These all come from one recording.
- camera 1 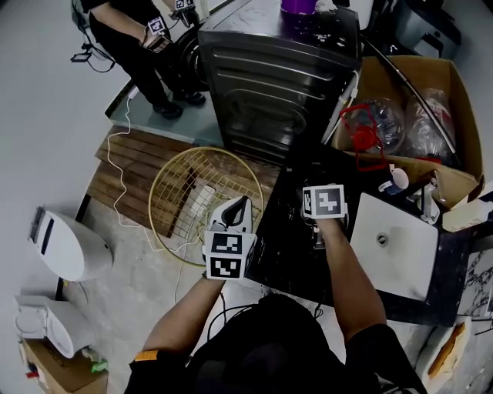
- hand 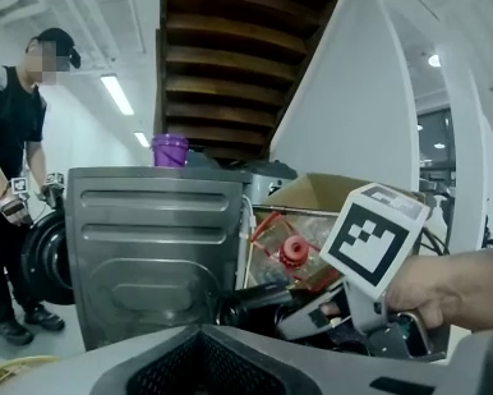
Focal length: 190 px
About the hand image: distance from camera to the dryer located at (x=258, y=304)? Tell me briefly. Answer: Looking through the camera, the dryer located at (x=258, y=304) is about 26 cm away.
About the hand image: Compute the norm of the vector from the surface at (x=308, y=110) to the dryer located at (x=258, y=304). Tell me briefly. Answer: The distance from the surface at (x=308, y=110) to the dryer located at (x=258, y=304) is 203 cm.
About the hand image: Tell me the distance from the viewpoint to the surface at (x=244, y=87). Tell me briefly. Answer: The surface at (x=244, y=87) has a depth from the camera of 183 cm.
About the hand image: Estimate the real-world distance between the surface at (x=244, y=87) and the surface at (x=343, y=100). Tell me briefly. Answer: The surface at (x=244, y=87) and the surface at (x=343, y=100) are 90 cm apart.
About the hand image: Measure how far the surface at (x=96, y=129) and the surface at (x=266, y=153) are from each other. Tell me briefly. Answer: The estimated distance from the surface at (x=266, y=153) to the surface at (x=96, y=129) is 282 cm.
